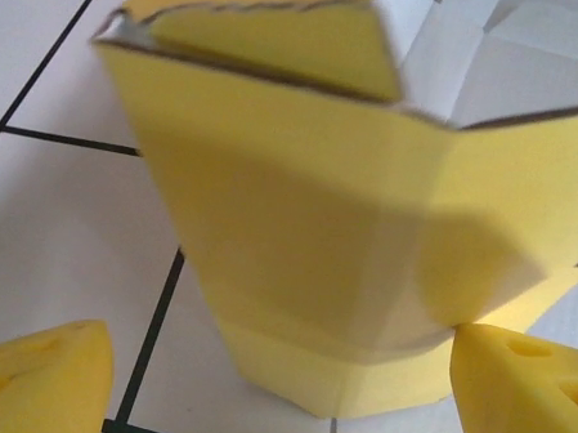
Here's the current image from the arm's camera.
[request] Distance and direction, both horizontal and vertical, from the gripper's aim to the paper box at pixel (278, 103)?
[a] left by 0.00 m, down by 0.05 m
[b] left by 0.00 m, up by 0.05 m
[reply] [b]
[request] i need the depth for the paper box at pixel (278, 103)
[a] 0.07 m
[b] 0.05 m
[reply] [b]
